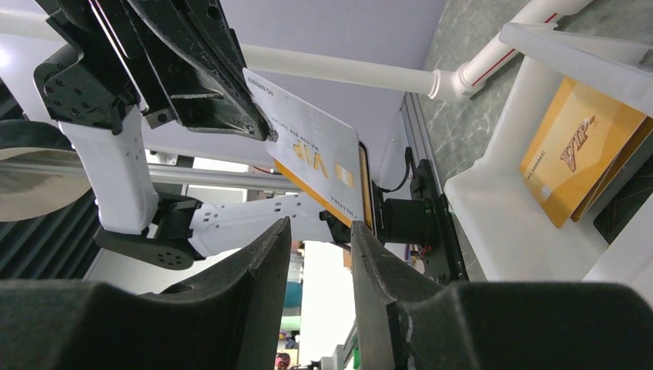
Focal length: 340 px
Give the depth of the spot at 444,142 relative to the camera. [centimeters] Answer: About 46 centimeters
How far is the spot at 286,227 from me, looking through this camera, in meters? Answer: About 0.13 meters
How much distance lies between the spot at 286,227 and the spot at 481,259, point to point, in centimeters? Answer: About 13 centimeters
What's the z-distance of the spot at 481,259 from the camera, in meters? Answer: About 0.20 meters
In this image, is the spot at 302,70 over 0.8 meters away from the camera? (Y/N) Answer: N
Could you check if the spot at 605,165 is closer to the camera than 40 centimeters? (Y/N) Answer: Y
